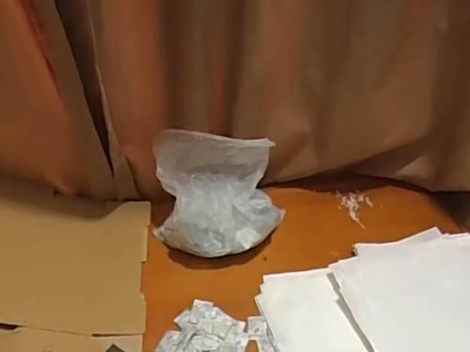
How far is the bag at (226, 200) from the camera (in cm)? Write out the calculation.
Edge pixels: (153, 145), (276, 145)
Actual size ≈ 19.9 cm
Apparent size = 276 − 153 = 123 px
Focal length ≈ 520 px
Distance = focal length × actual size ÷ apparent size = 520 × 19.9 ÷ 123 = 84.1 cm
